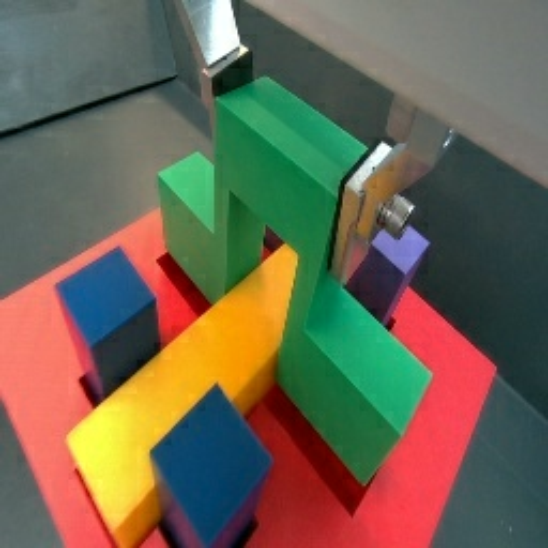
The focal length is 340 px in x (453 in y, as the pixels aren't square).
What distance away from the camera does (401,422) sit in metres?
0.126

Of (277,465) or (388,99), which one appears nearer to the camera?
(277,465)

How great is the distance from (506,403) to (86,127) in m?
0.465

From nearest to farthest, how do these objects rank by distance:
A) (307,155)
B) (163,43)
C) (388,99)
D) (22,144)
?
(307,155)
(388,99)
(22,144)
(163,43)

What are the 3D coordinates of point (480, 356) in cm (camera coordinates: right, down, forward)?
(14.5, 4.2, 22.5)

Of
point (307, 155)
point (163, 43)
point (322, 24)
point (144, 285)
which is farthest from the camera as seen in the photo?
point (163, 43)

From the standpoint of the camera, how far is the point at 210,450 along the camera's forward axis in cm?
11.3

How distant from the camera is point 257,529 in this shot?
0.152m

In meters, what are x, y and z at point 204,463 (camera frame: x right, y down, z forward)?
(-0.021, 0.047, 0.111)

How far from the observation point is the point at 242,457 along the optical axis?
0.114 metres

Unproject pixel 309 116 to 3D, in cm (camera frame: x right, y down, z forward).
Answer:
(1.6, -4.6, 13.0)

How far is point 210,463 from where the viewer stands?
0.111m

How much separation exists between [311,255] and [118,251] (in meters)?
0.089

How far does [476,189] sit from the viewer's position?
0.271 meters

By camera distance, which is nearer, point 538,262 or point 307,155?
point 307,155

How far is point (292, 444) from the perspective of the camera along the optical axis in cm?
17.6

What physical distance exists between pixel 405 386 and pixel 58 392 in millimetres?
167

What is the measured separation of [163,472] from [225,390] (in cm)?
5.0

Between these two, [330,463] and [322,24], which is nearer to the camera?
[322,24]

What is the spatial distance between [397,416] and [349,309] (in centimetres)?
4.1

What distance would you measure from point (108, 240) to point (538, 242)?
0.315 meters

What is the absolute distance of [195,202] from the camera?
0.178 metres

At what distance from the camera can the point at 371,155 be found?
105mm
